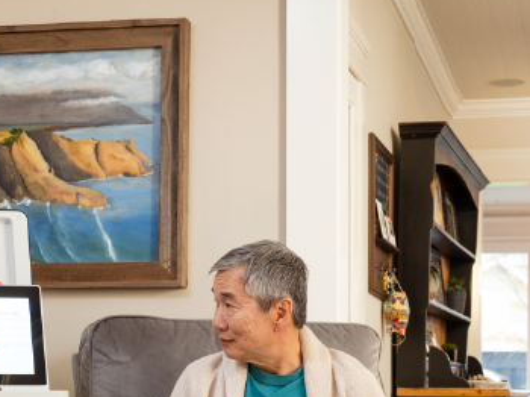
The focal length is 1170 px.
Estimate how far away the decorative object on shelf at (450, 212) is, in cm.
569.5
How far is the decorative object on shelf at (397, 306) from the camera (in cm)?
450.8
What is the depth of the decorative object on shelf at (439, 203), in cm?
513.7
